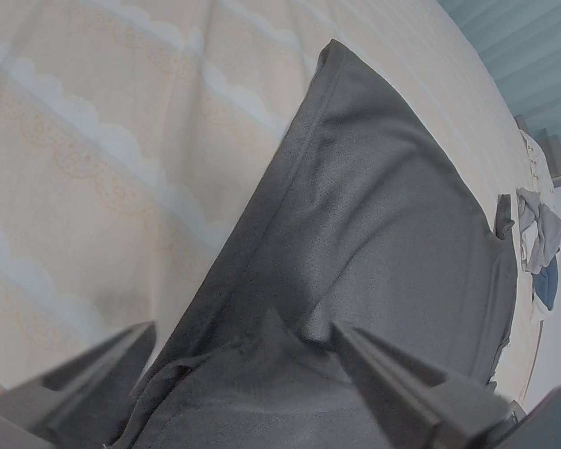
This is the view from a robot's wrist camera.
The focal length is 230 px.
Give me the depth of point (160, 207).
Answer: about 9.8 centimeters
Is it the case that point (116, 262) lies farther from the camera than point (400, 201)? Reply YES or NO.
Answer: NO
How far away from the viewer does point (371, 151) sit?
Answer: about 16.3 centimeters
does the camera sit more than 6 centimeters from point (170, 62)
Reply YES or NO.
Answer: YES
Depth estimate for point (148, 95), please.
Answer: about 9.9 centimeters
Estimate depth: point (174, 285).
Answer: about 9.8 centimeters
